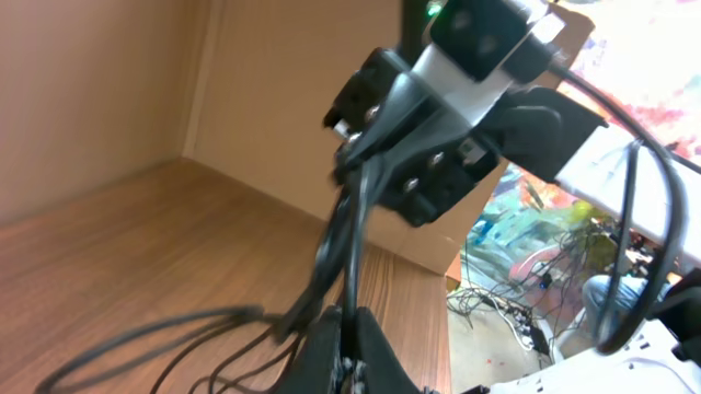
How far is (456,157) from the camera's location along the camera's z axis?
221 millimetres

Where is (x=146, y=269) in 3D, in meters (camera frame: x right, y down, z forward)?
(-0.351, 0.123, 0.604)

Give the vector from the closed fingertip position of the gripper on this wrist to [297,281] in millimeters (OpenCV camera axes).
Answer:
(-108, 136, 624)

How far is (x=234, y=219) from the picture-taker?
82.7 cm

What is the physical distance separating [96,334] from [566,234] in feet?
8.500

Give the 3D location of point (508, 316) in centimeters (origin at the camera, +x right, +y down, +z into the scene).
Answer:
(108.8, 82.1, 243.4)

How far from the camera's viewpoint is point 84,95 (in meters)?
0.626

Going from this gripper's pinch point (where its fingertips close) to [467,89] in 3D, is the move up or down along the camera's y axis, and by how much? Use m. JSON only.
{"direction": "up", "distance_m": 0.094}

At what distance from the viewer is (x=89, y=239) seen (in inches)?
24.30

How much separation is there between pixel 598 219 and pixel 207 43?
239.3cm

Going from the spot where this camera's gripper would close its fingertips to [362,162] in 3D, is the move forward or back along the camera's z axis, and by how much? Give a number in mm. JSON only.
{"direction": "forward", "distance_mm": 57}

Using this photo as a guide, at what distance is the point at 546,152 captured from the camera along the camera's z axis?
26.0 cm

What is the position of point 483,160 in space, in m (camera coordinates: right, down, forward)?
(0.080, -0.023, 0.214)

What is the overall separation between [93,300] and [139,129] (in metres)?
0.413

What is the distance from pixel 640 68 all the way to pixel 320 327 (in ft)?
8.289

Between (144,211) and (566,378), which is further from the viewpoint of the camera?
(144,211)

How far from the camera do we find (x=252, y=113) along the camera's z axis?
90.6 cm

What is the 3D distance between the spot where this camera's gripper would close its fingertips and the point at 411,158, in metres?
0.098

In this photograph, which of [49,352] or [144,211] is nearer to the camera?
[49,352]

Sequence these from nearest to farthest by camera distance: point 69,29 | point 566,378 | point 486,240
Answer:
point 566,378 < point 69,29 < point 486,240

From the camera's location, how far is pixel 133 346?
48.4cm

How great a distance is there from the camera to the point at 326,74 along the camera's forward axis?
0.832m

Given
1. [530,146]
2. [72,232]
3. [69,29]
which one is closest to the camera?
[530,146]

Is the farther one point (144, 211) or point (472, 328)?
point (472, 328)

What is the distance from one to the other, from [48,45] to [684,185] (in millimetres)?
789

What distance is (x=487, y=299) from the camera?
2.486m

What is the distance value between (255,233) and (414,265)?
42.1 centimetres
